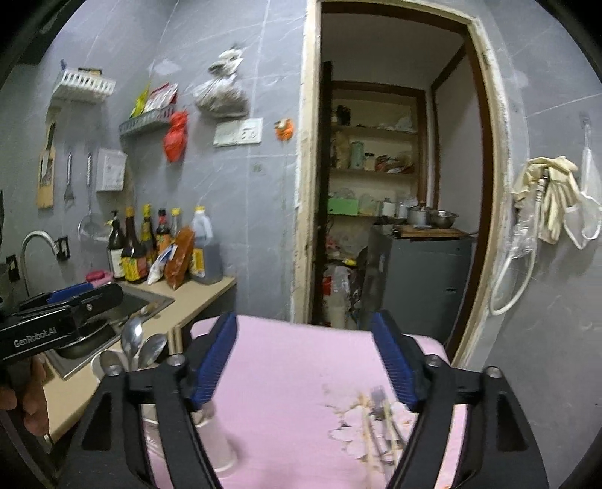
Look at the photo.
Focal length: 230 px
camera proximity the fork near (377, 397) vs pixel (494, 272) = fork near (377, 397)
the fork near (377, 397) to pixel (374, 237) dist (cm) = 114.5
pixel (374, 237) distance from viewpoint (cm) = 136.6
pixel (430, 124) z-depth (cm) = 151.5
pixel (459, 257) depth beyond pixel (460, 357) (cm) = 27.1
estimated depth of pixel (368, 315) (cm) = 140.6
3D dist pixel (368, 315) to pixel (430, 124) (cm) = 163.3
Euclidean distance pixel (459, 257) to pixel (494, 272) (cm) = 40.8
